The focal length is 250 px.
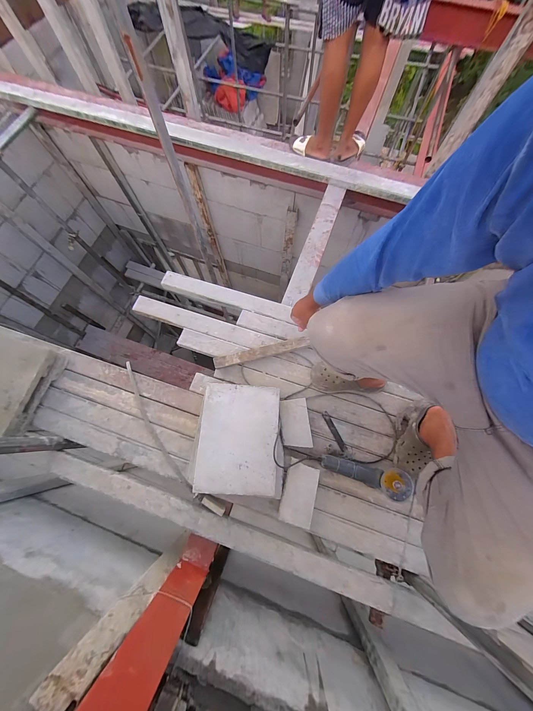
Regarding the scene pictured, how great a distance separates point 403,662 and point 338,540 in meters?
0.579

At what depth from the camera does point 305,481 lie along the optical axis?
864 mm

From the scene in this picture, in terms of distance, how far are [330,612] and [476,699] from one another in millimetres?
542

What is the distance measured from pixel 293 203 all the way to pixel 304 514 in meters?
1.866

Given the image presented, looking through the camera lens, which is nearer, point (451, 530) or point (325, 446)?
point (451, 530)

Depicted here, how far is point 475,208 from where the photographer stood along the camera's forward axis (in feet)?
0.751

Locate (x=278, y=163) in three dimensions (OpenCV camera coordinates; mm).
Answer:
(65, -1080, 1399)

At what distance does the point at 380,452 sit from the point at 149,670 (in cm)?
83.3

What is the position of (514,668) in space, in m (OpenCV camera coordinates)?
(0.514, 0.647, 0.514)

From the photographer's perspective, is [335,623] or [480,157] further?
[335,623]

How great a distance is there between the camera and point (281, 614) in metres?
0.920

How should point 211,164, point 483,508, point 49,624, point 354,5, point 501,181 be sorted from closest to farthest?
point 501,181
point 483,508
point 49,624
point 354,5
point 211,164

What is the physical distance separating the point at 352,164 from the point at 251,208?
0.816 meters

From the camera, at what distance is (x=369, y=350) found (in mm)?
514

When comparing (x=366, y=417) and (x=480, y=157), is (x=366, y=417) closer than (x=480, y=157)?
No

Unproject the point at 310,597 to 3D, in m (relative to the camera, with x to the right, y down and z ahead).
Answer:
(0.190, 1.038, 1.066)

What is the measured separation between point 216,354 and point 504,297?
2.922ft

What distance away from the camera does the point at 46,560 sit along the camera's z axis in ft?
2.501

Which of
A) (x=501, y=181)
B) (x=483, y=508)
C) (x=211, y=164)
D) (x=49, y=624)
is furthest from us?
(x=211, y=164)

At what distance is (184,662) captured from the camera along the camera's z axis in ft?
2.110

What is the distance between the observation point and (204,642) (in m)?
0.684

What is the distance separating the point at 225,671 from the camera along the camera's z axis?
2.101 ft

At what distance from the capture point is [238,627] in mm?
779
